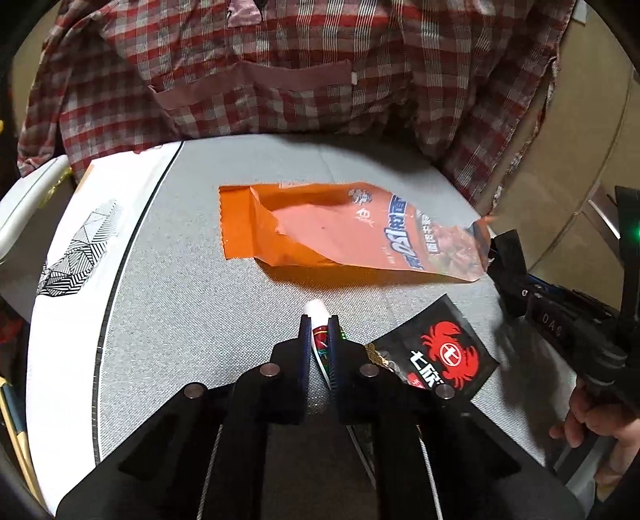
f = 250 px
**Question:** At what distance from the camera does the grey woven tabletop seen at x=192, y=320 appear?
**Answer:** The grey woven tabletop seen at x=192, y=320 sits about 134 mm away.

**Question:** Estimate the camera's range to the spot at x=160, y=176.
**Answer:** Around 229 mm.

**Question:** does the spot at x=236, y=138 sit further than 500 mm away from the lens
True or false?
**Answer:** false

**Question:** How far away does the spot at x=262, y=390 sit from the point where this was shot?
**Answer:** Looks like 67 mm.

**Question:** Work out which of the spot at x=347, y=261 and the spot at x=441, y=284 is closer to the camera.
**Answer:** The spot at x=347, y=261 is closer to the camera.

